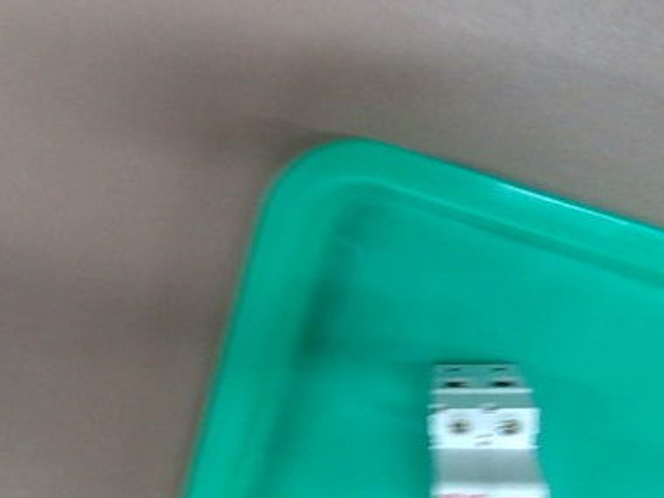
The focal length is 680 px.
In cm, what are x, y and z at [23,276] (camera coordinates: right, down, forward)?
(-14.1, 1.2, 29.9)

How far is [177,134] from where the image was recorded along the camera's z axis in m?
0.27

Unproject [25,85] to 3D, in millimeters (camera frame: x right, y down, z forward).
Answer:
(-126, -67, 275)

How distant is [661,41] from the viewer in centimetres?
24.5

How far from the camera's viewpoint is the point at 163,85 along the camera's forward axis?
268 millimetres

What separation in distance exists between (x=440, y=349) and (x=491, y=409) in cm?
4.6

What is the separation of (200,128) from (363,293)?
0.09 meters

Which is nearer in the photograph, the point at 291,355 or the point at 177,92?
the point at 177,92

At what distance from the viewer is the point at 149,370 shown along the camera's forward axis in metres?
0.30

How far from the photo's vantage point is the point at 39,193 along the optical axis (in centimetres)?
28.7

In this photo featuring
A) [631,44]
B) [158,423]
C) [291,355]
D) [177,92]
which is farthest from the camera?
[158,423]

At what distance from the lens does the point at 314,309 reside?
0.28 m

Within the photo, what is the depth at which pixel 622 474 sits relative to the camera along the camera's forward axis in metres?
0.29

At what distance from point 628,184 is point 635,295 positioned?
4.2 centimetres

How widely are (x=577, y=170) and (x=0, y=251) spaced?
0.24 meters

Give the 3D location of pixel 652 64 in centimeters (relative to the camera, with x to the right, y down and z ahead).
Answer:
(10.9, -6.2, 24.7)

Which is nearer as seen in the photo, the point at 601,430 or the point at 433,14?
the point at 433,14

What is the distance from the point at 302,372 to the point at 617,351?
5.01 inches

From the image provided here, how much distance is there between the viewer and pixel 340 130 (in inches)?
10.45

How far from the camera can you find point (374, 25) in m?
0.25

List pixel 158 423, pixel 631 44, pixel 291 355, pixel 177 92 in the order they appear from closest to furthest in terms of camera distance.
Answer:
pixel 631 44 → pixel 177 92 → pixel 291 355 → pixel 158 423

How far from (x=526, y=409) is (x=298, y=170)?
0.379 ft
